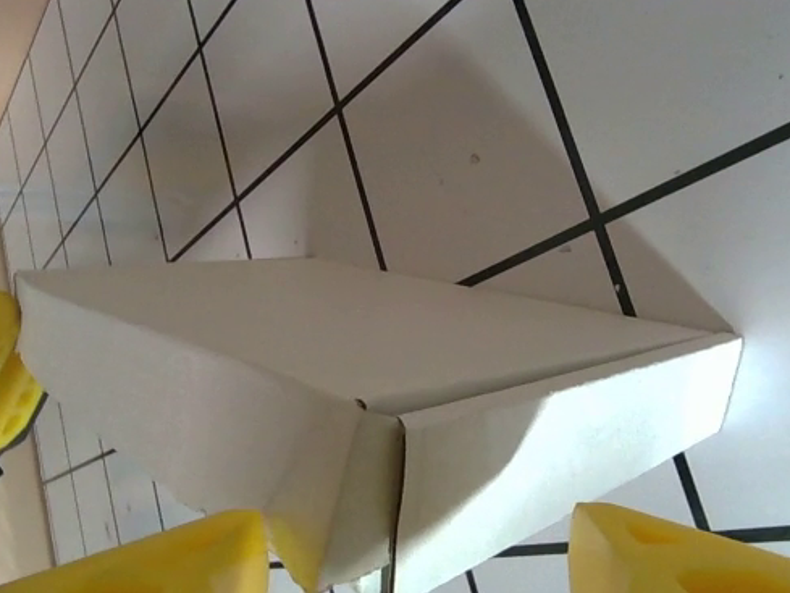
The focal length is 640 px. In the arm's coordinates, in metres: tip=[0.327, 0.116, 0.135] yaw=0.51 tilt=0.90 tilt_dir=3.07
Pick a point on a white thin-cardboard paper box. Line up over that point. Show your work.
White thin-cardboard paper box: pixel (407, 424)
Spot straight below the gripper: (592, 472)
Gap right in the image ≈ -0.002 m
Gap up in the image ≈ 0.016 m
Image right, in the arm's axes = (cos(yaw), sin(yaw)) = (cos(0.51), sin(0.51)) = (0.873, 0.488)
Image up, in the arm's axes = (-sin(yaw), cos(yaw)) = (-0.488, 0.873)
Move = gap right · image right + gap up · image up = -0.002 · (0.873, 0.488) + 0.016 · (-0.488, 0.873) = (-0.010, 0.013) m
Goal = tip + move = (0.327, 0.116) + (-0.010, 0.013) = (0.317, 0.129) m
Distance to move = √((-0.010)² + 0.013²) = 0.016 m
Lined up to begin with (within 0.02 m)? 0.016 < 0.02, so yes
